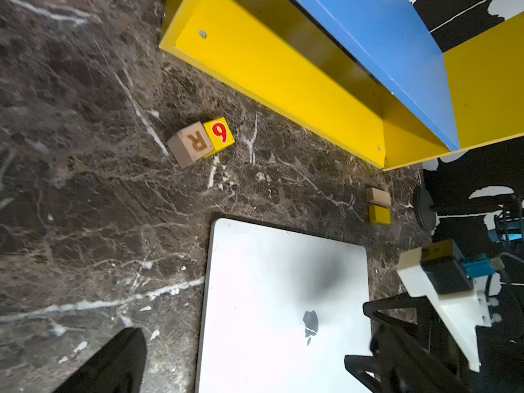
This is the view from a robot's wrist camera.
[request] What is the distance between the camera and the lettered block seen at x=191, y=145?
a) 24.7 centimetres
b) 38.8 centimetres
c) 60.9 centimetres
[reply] a
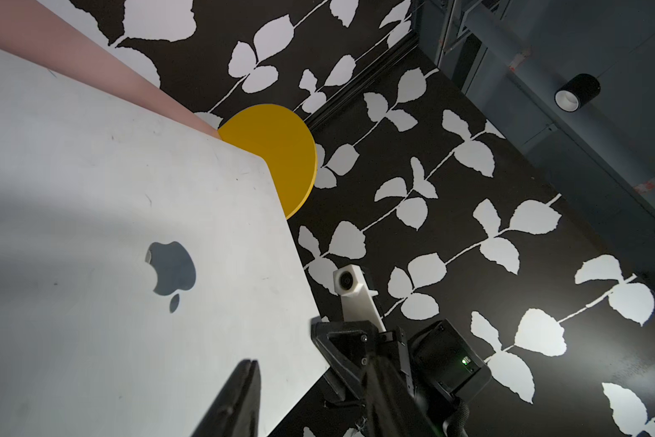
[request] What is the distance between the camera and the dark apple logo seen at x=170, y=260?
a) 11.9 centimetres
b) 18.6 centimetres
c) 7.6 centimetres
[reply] b
